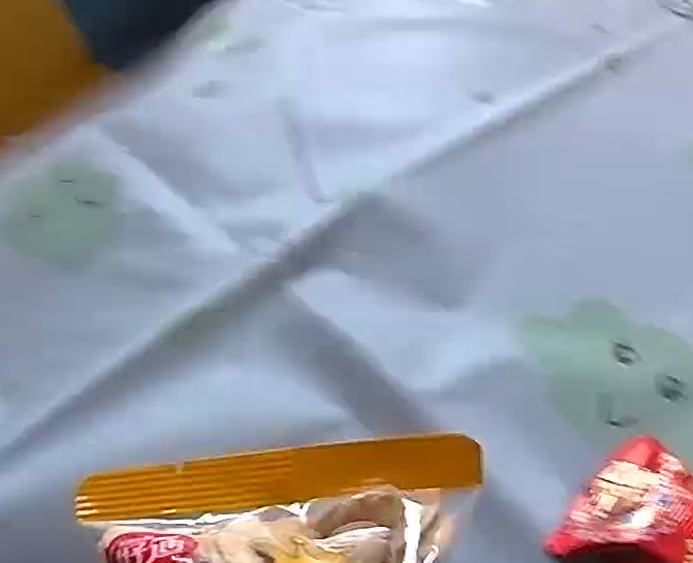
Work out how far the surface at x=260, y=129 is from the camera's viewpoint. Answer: 212 mm
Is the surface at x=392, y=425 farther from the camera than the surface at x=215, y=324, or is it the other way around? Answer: the surface at x=215, y=324
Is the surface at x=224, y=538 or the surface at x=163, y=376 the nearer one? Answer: the surface at x=224, y=538
